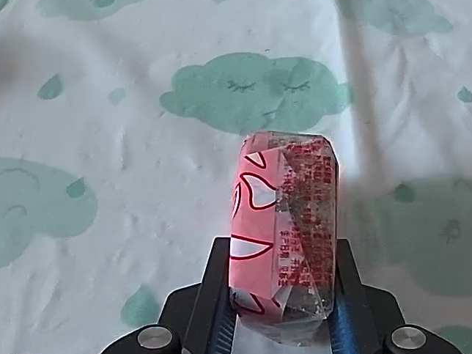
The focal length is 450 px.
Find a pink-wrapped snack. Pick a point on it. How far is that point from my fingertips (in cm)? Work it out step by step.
Where the fingertips would meet: at (282, 259), depth ≈ 12.9 cm
Pink-wrapped snack: at (282, 261), depth ≈ 9.8 cm
Forward = object depth - fingertip depth = 9.8 - 12.9 = -3.1 cm
Right of the fingertips ≈ 0.0 cm
Down from the fingertips ≈ -0.8 cm
Distance = √(forward² + right² + down²) = √((-3.1)² + 0.0² + (-0.8)²) = 3.2 cm
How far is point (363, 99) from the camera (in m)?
0.173
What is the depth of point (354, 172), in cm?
15.3
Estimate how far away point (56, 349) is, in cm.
11.2
